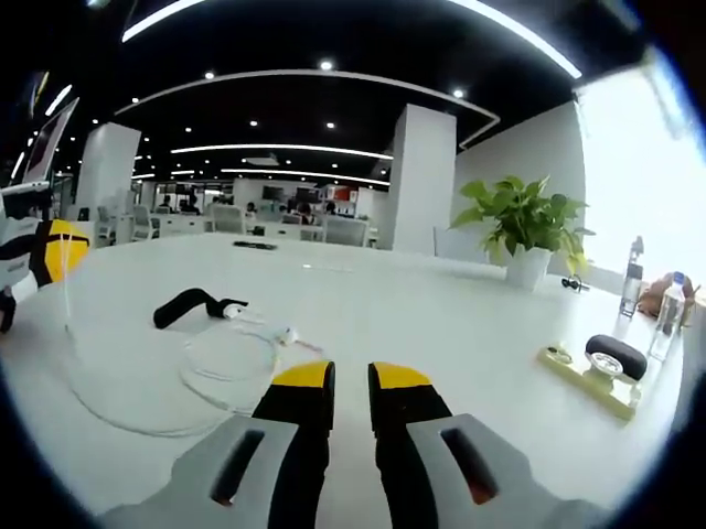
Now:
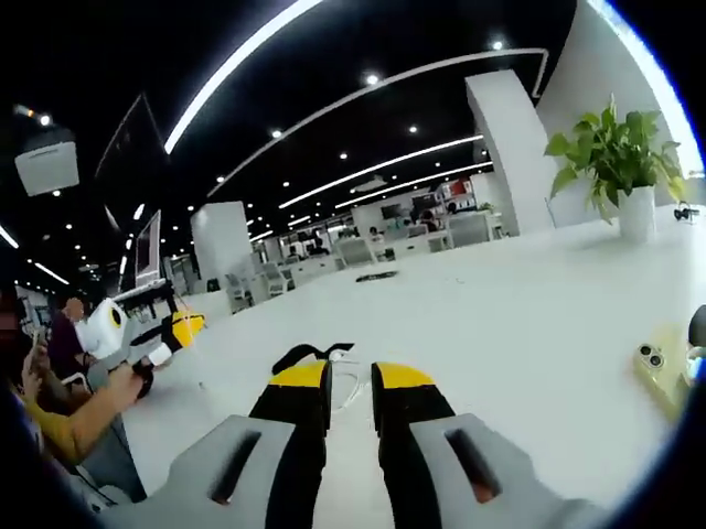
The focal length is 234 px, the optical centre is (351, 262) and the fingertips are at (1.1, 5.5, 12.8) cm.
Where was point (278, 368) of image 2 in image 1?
[162, 315]
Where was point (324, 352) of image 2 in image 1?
[218, 303]
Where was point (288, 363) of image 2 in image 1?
[176, 310]
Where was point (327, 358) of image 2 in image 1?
[222, 312]
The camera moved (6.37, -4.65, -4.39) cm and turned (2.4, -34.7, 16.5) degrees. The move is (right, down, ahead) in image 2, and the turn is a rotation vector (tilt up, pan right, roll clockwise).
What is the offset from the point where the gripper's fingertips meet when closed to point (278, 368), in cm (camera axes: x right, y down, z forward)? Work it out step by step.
In image 1: (162, 315)
Lens distortion: too large to triangulate
Estimated depth ≈ 26.7 cm
Right of the camera ≈ -9.3 cm
Down from the camera ≈ 13.6 cm
From the fingertips = (right, down, depth) − fingertips = (-9.3, 13.6, 26.7) − (1.1, 5.5, 12.8) = (-10.4, 8.1, 13.9) cm
Between the fingers? no
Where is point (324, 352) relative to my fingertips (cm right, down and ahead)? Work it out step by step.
In image 1: (218, 303)
Lens distortion: too large to triangulate
Estimated depth ≈ 29.9 cm
Right of the camera ≈ -3.6 cm
Down from the camera ≈ 12.2 cm
From the fingertips = (right, down, depth) − fingertips = (-3.6, 12.2, 29.9) − (1.1, 5.5, 12.8) = (-4.7, 6.7, 17.1) cm
Between the fingers? no
